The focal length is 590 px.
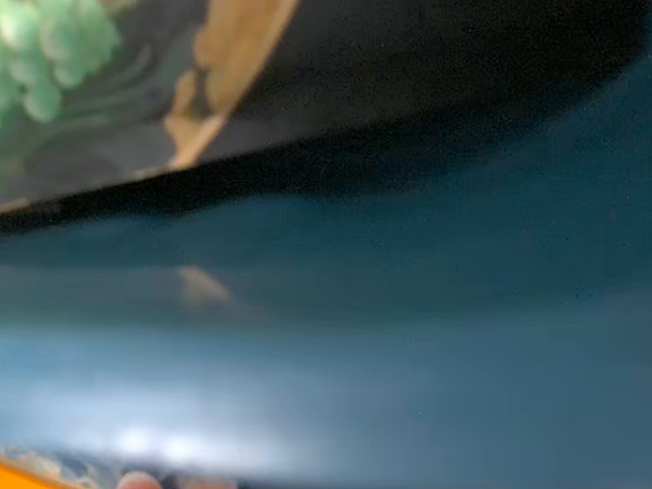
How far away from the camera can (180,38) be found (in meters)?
0.058

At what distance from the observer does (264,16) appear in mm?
59

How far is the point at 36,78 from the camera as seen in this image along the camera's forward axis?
5.6cm

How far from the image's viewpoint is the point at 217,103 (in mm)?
60

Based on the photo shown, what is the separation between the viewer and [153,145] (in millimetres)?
59

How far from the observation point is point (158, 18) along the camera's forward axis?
0.187ft
